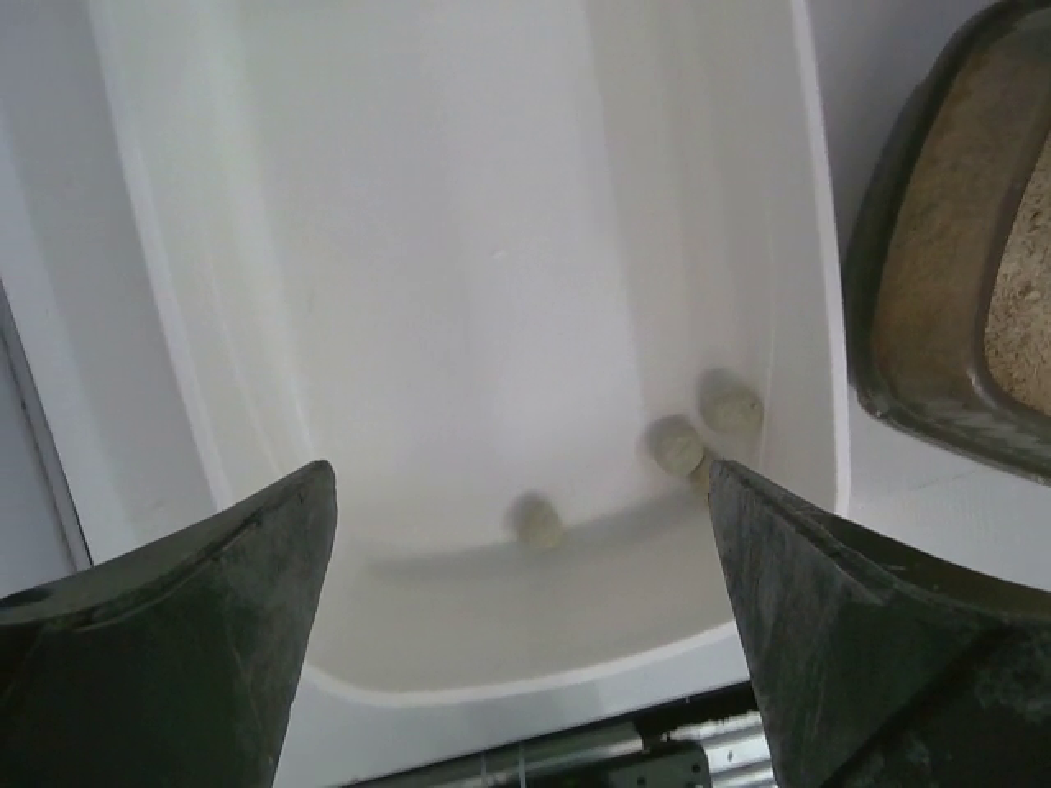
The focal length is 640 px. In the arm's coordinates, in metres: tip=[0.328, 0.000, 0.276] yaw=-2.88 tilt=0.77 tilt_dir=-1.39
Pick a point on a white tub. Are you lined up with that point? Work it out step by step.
White tub: at (215, 427)
Where the gripper would land if lowered straight down: (494, 380)
Gap right in the picture: about -0.138 m
Gap up in the picture: about -0.013 m
Picture right, in the arm's axes = (cos(yaw), sin(yaw)) = (cos(-2.88), sin(-2.88)) = (-0.966, -0.259)
Picture up, in the arm's axes = (-sin(yaw), cos(yaw)) = (0.259, -0.966)
Move = gap right * picture right + gap up * picture up = -0.138 * (-0.966, -0.259) + (-0.013) * (0.259, -0.966) = (0.130, 0.048) m
New position = tip + move = (0.328, 0.000) + (0.130, 0.048) = (0.458, 0.048) m
Length of the move = sqrt(0.130^2 + 0.048^2) = 0.139 m
Lined up (within 0.02 m)? 0.139 >= 0.02, so no
